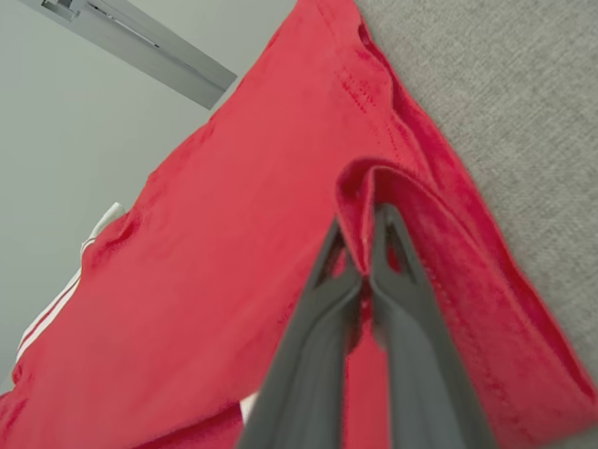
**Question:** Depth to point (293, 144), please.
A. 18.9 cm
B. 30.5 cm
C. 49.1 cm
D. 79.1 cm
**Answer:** A

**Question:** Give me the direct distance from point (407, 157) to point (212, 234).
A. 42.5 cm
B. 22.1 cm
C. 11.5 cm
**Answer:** C

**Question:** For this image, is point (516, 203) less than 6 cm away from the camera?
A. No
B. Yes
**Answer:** A

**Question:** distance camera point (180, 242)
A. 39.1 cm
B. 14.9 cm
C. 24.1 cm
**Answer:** C

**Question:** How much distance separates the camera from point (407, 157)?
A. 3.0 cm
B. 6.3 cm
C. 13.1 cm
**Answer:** C

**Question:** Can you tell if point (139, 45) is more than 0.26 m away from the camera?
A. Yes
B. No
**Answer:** A

